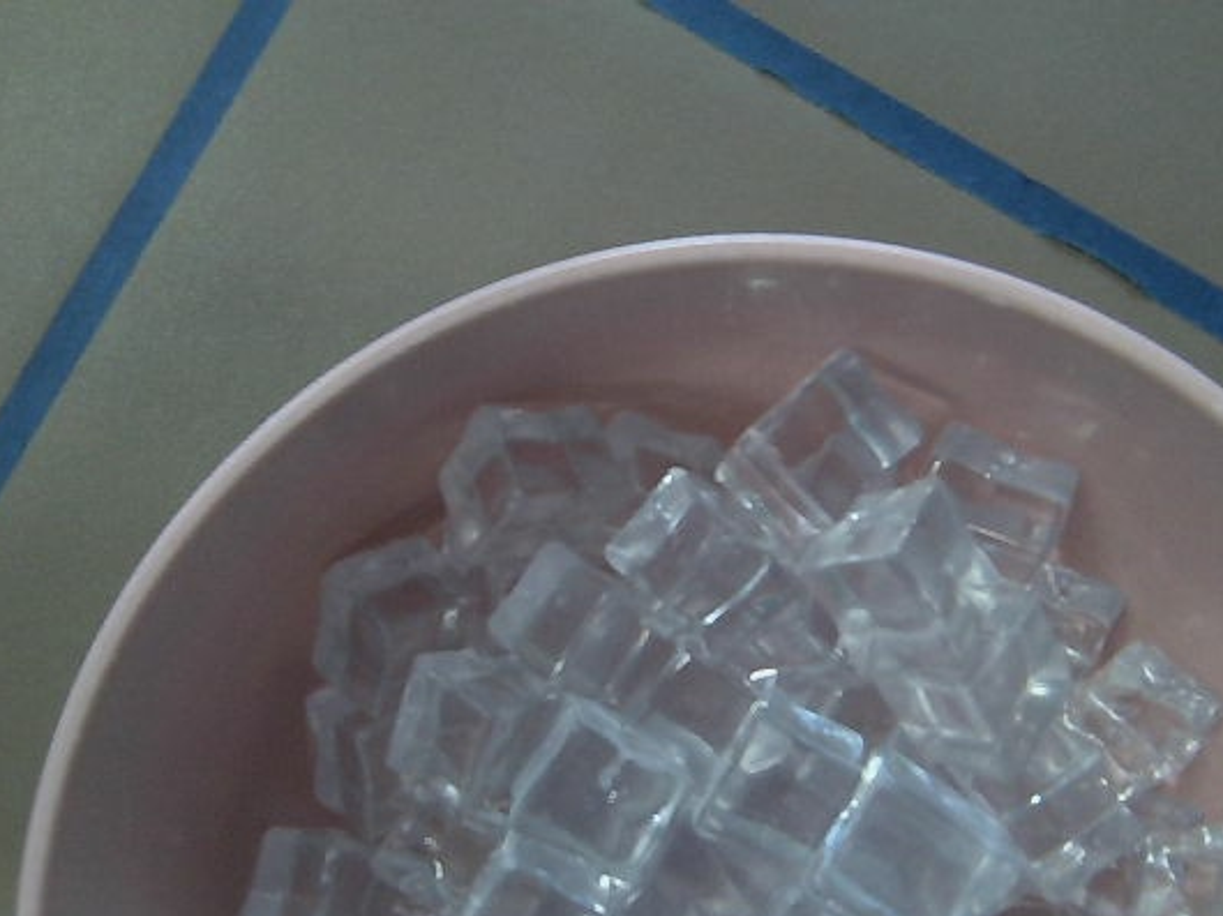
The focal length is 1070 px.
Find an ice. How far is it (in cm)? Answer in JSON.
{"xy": [829, 444], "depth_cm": 17.1}
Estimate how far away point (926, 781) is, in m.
0.171
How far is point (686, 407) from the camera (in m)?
0.185
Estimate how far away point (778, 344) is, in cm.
16.7
